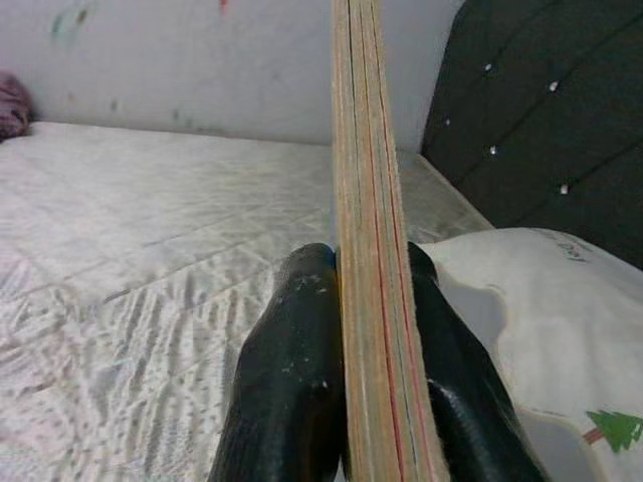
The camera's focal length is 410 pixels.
the spot at pixel (77, 230) camera distance	0.777 meters
the spot at pixel (94, 330) camera distance	0.574 meters
the spot at pixel (587, 303) camera distance	0.512 meters
the spot at pixel (202, 182) camera distance	1.015 meters
